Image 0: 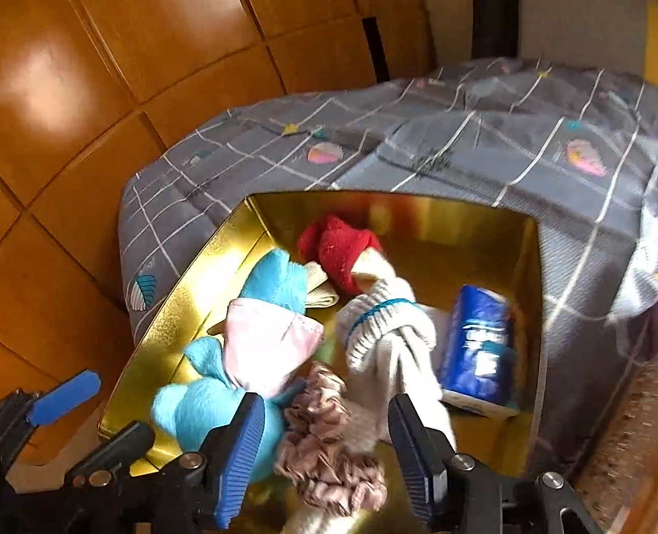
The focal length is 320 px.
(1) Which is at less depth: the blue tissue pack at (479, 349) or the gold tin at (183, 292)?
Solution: blue tissue pack
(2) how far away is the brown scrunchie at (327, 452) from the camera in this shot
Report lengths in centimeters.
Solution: 13.9
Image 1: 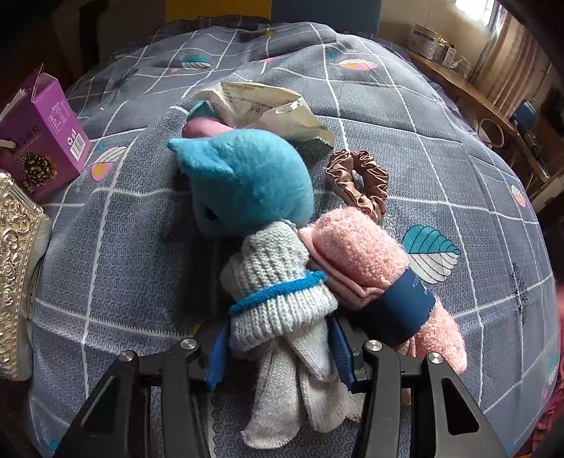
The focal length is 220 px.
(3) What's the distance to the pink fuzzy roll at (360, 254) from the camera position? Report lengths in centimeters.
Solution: 9.5
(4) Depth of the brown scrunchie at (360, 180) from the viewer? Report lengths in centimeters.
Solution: 15.8
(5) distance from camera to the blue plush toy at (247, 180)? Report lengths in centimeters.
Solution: 8.6
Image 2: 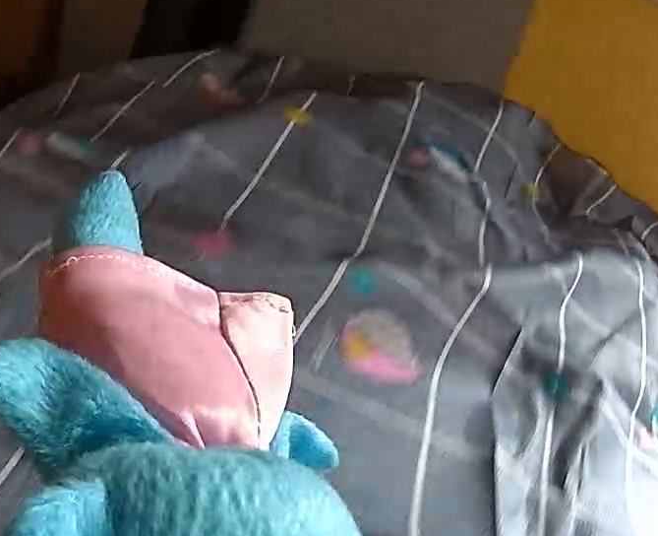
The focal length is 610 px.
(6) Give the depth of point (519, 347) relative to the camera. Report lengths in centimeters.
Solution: 47.6
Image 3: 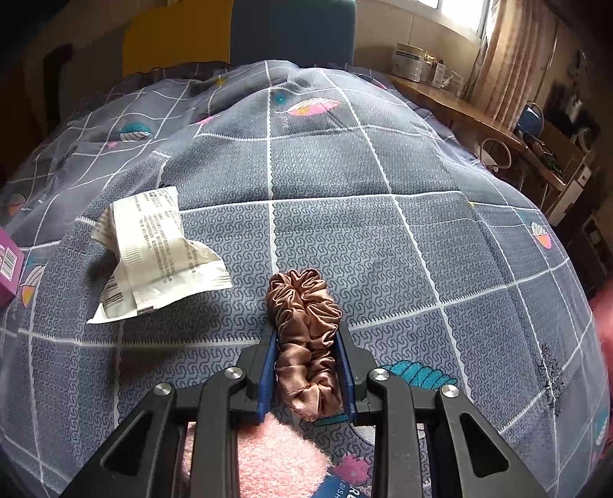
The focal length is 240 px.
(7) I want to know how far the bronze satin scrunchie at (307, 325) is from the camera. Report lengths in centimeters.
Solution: 11.0
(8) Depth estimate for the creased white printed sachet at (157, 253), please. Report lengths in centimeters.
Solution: 10.4
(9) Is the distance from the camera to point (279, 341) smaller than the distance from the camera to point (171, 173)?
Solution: Yes.
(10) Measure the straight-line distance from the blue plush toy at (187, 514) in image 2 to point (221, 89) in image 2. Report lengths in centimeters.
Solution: 71.3
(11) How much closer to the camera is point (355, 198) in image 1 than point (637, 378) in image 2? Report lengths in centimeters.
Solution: 39.2
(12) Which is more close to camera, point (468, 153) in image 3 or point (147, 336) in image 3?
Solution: point (147, 336) in image 3
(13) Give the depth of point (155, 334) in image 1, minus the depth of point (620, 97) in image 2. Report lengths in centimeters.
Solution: -66.8
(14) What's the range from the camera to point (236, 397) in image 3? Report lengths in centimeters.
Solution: 6.7
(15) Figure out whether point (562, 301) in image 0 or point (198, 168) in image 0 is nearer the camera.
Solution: point (562, 301) in image 0
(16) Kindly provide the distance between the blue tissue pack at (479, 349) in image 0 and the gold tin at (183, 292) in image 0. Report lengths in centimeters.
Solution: 24.3
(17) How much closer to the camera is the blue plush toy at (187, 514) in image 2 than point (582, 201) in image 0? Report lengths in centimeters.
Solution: 19.1
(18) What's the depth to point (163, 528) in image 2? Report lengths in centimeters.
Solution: 7.1
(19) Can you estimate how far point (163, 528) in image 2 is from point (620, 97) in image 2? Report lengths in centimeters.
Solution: 88.4
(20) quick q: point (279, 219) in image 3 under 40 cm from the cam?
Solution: Yes.
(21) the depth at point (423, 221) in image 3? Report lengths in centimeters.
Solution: 17.9
